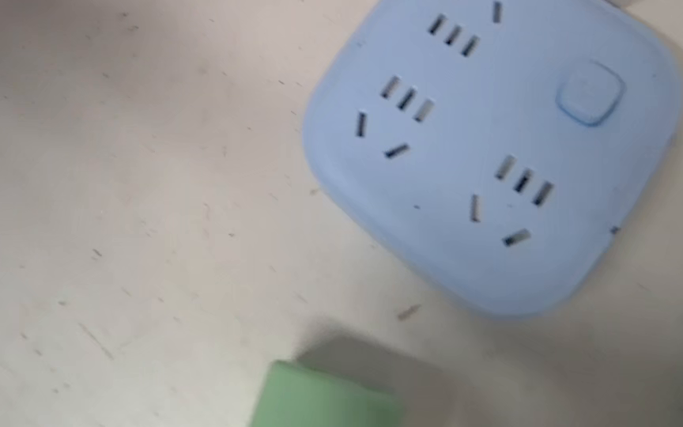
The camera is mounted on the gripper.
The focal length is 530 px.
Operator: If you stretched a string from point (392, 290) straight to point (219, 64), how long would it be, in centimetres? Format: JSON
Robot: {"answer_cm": 10.6}
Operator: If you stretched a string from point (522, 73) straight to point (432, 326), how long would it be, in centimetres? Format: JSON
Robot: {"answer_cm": 8.1}
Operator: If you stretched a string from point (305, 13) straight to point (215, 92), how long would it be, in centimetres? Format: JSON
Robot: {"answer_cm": 4.6}
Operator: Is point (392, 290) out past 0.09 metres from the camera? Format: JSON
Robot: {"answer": true}
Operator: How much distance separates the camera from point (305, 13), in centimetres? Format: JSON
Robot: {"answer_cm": 20.9}
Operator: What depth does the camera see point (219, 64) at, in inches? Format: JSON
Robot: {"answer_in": 8.3}
